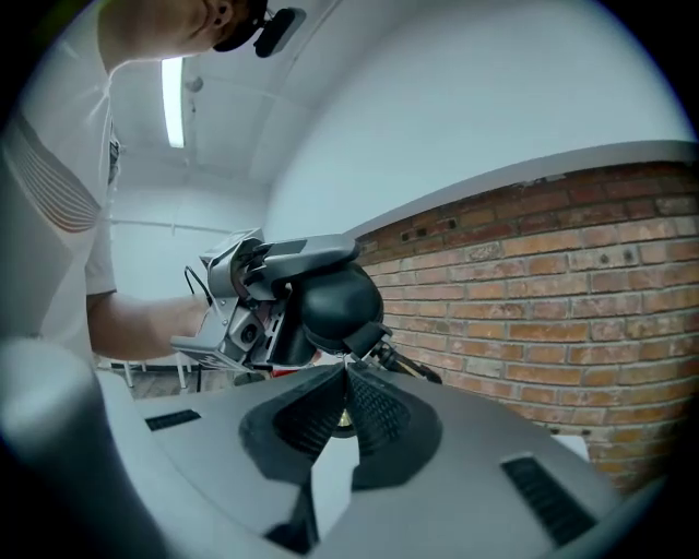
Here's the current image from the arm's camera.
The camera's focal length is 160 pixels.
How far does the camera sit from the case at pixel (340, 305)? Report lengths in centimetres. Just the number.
11.6
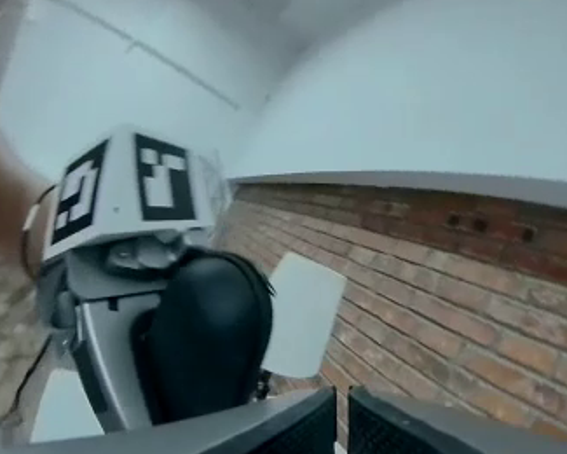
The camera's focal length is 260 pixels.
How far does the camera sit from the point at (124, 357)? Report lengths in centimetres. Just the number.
12.3
